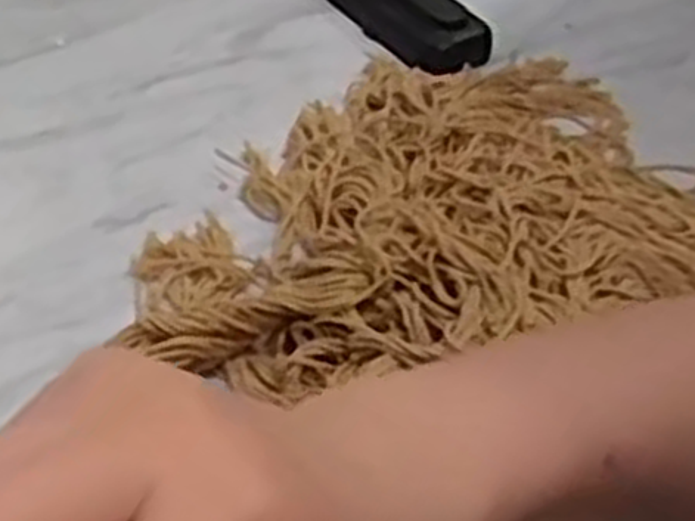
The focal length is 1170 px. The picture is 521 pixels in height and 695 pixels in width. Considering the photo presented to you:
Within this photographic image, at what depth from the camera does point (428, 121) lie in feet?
1.867

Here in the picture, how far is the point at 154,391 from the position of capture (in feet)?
0.716

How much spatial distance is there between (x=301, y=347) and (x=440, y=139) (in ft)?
0.480

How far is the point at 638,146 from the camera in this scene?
2.044ft

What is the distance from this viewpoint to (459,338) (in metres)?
0.443

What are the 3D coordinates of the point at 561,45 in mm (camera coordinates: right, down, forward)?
(121, -124, 686)

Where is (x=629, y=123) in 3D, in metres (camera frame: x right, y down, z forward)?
(0.146, -0.073, 0.634)

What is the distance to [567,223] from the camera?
50.1 centimetres

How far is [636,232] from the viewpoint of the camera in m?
0.511

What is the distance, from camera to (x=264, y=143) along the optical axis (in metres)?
0.589

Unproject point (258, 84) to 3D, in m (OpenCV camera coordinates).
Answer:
(-0.049, -0.095, 0.624)

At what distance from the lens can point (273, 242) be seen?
542mm

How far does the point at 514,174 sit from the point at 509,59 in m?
0.166

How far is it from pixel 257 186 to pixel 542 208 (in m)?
0.141

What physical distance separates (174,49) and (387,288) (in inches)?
9.64

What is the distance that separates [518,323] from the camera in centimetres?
45.9
